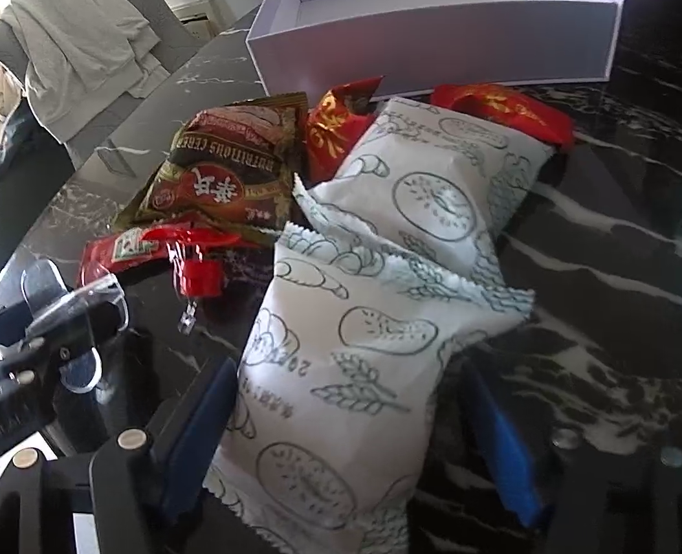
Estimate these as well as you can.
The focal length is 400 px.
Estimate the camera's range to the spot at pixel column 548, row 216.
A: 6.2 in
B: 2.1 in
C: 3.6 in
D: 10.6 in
A
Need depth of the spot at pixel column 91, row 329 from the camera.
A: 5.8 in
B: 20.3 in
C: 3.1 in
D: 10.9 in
A
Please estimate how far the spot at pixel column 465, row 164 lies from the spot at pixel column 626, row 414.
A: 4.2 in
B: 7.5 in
A
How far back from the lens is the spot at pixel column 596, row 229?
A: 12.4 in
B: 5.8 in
B
